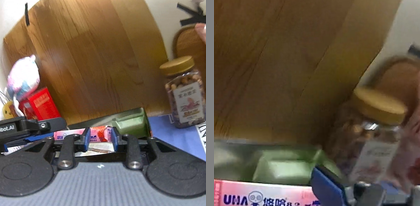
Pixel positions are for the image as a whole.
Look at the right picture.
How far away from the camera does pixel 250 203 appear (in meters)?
0.14

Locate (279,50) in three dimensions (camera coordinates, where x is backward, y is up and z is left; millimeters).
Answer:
(-348, 71, 50)

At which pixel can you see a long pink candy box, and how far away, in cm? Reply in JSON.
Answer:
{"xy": [264, 199], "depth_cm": 14.3}

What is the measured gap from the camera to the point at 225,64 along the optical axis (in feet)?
1.07

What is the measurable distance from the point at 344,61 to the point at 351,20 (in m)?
0.07

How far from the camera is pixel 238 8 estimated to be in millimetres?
294

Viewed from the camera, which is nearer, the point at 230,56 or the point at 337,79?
the point at 230,56

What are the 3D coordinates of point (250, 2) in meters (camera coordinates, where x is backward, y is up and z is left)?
(-0.296, 0.124, 0.077)

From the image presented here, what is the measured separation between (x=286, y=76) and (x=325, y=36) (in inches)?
3.16

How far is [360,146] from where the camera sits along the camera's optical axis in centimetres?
37.2

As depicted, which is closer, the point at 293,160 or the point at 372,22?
the point at 293,160

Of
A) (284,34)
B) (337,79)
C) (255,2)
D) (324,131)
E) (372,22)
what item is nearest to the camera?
(255,2)

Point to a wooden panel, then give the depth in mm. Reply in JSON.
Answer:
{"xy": [239, 9], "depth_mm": 295}

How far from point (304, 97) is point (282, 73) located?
5.9 centimetres

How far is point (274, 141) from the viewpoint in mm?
431

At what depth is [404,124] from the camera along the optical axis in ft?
1.64

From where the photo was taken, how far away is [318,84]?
0.41 meters

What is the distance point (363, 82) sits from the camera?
0.45 m

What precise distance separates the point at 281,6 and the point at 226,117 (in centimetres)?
17.9
